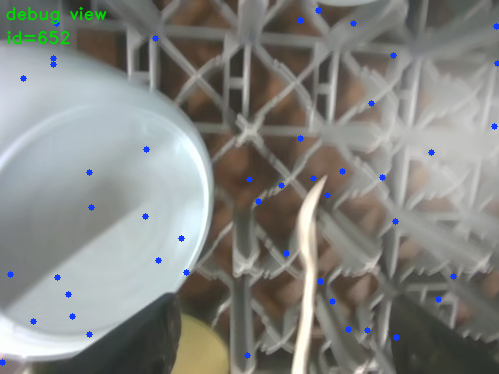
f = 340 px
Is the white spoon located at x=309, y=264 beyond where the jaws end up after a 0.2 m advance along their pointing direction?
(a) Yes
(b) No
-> (b) No
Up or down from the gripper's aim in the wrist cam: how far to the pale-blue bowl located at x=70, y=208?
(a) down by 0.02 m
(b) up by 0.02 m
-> (b) up by 0.02 m
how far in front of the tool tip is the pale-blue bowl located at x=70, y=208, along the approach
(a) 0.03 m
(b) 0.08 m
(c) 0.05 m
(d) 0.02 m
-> (d) 0.02 m
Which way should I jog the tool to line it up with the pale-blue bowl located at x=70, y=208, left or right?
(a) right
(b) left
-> (b) left
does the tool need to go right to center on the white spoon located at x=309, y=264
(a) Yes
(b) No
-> (a) Yes
